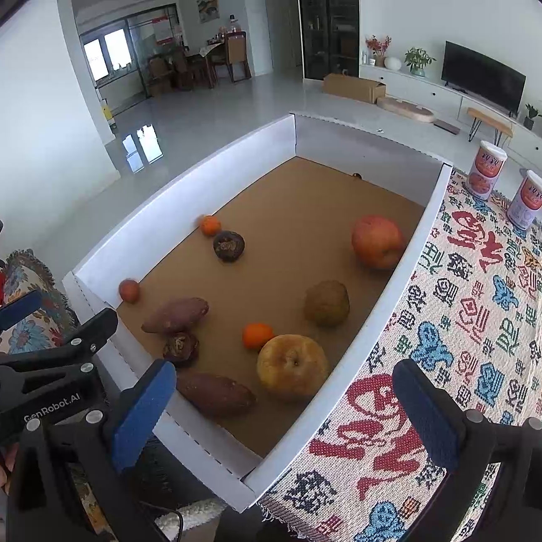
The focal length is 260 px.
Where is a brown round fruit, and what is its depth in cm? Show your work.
Position in the image: (327, 303)
Edges: (303, 304), (350, 304)
Size in the image = 350 - 303 = 47 px
True size ≈ 5.0 cm
Distance = focal length × true size / size in the image = 260 × 5.0 / 47 = 27.7 cm
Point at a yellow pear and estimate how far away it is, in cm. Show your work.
Position in the image: (292, 367)
Edges: (269, 394), (313, 339)
Size in the image = √((313 - 269)² + (394 - 339)²) = 70 px
True size ≈ 6.4 cm
Distance = focal length × true size / size in the image = 260 × 6.4 / 70 = 23.8 cm
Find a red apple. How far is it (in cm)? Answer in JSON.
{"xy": [377, 242], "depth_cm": 27.8}
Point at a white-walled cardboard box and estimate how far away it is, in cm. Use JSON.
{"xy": [195, 171], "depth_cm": 32.3}
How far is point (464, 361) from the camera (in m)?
0.249
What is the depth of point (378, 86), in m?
1.899
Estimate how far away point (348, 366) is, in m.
0.169
